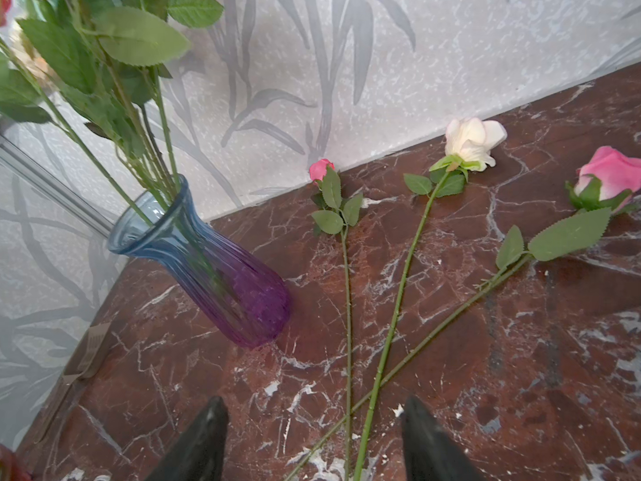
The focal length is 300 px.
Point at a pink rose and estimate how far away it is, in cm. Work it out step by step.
Position in the image: (612, 174)
Opposite edges: (603, 199), (621, 152)
Apparent size = √((621 − 603)² + (199 − 152)²) = 50 px
Physical size ≈ 4.9 cm
Distance from the camera = focal length × physical size ÷ apparent size = 300 × 4.9 ÷ 50 = 29.4 cm
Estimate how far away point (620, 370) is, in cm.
23.5
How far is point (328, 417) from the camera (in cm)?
31.9
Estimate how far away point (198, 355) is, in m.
0.47
